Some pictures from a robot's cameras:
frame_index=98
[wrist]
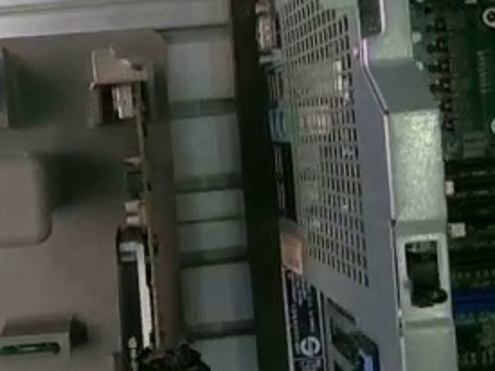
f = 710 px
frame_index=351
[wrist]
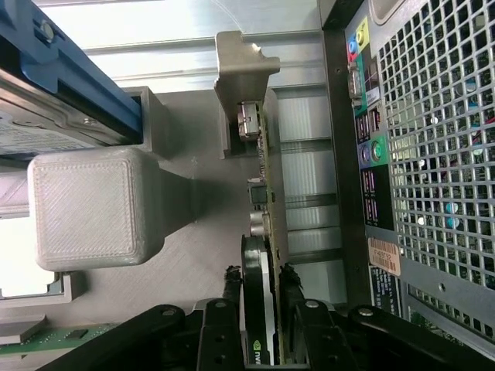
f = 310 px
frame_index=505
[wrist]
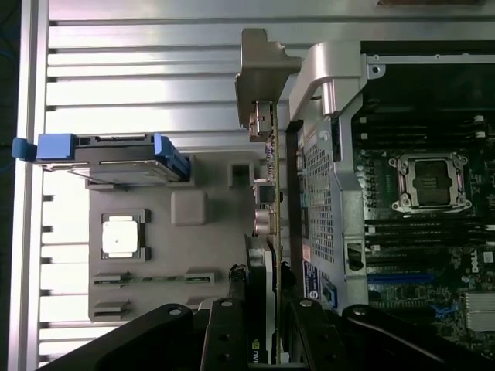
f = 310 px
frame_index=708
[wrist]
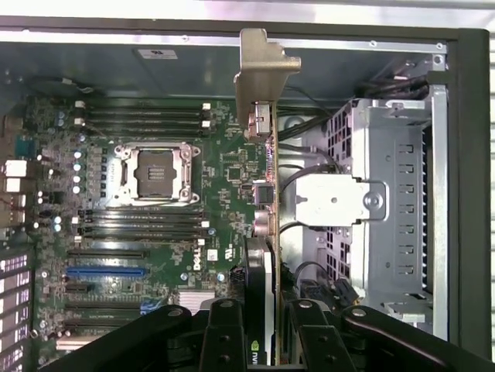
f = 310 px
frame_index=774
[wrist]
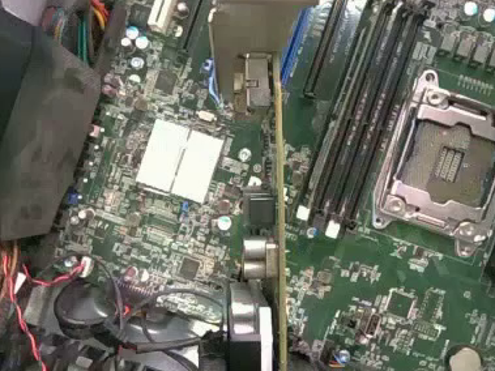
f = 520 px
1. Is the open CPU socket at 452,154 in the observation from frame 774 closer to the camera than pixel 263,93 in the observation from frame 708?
No.
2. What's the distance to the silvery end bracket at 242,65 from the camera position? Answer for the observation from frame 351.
0.092 m.
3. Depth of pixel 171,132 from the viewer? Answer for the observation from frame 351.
0.211 m.
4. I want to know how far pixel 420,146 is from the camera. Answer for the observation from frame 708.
0.287 m.
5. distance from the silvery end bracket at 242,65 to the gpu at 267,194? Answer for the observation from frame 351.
0.064 m.
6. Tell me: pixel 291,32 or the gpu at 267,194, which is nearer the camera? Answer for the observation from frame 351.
The gpu at 267,194.
